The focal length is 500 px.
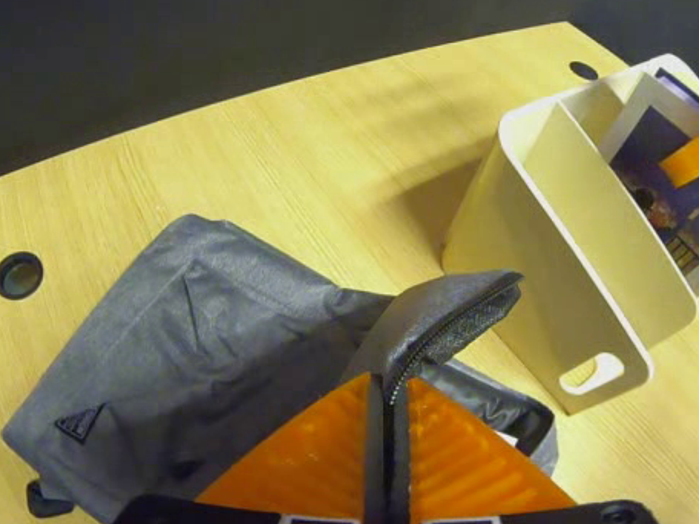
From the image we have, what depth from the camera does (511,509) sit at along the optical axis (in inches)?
3.36

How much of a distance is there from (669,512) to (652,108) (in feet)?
1.501

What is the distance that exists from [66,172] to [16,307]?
0.194m

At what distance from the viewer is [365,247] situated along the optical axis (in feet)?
1.675

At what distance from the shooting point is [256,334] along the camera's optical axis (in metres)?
0.411

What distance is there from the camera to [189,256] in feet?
1.431

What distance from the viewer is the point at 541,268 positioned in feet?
1.219

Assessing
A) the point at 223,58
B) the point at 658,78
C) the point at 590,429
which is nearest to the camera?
the point at 658,78

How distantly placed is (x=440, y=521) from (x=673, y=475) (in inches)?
19.48

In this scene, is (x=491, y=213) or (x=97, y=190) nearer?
(x=491, y=213)

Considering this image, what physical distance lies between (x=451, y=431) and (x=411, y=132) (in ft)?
1.767

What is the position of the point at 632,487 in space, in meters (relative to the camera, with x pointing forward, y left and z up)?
(0.386, -0.271, -0.272)

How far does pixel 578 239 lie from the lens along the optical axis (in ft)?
1.437

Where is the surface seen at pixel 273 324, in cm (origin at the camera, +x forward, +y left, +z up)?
(41.8, 6.5, -6.2)

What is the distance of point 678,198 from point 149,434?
0.491 m

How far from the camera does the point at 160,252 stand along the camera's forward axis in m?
0.439

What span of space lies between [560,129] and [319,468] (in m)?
0.394

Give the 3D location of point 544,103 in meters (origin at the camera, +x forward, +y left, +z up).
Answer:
(0.375, -0.168, 0.151)

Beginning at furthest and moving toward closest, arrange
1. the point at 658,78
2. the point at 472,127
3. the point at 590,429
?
the point at 472,127 > the point at 590,429 > the point at 658,78

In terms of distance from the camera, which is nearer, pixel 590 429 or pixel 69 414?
pixel 69 414

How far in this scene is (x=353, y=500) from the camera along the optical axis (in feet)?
0.301

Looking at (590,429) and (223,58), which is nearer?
(590,429)

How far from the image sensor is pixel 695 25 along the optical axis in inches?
37.18
